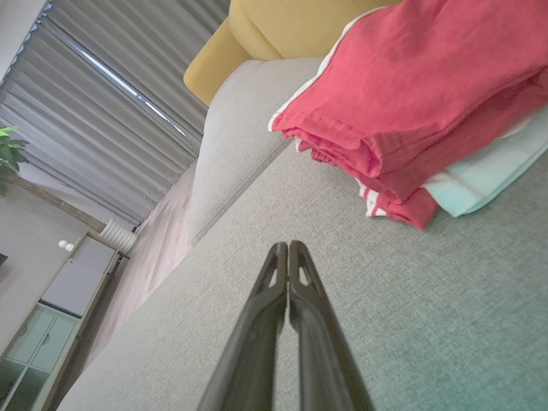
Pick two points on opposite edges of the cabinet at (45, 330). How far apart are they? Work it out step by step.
Actual span ≈ 36.6 cm
Edges: (26, 318), (73, 348)
Span in pixels = sqrt((73 - 26)^2 + (348 - 318)^2) = 56 px
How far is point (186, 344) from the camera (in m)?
0.262
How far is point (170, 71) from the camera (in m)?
3.131
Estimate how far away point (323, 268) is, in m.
0.194
